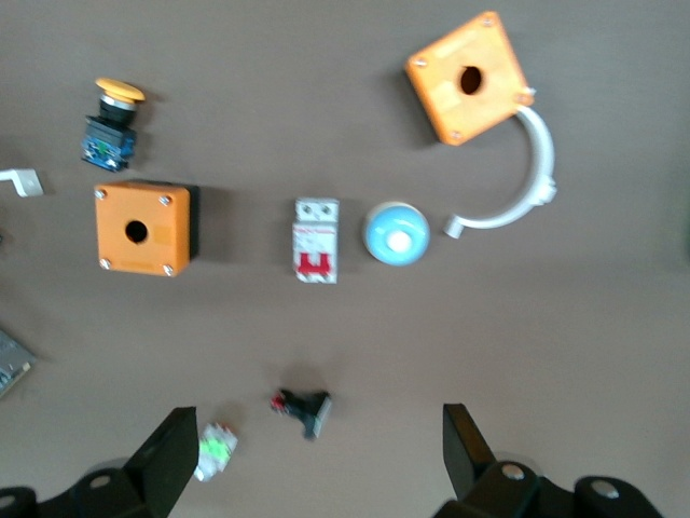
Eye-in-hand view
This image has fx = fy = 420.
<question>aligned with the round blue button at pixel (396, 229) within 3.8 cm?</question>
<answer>No</answer>
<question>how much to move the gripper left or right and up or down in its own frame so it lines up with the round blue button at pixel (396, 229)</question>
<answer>5.9 cm right, then 6.2 cm up</answer>
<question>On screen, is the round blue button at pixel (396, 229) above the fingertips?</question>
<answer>Yes</answer>
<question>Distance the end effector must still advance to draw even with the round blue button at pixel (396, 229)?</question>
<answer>23.8 cm</answer>
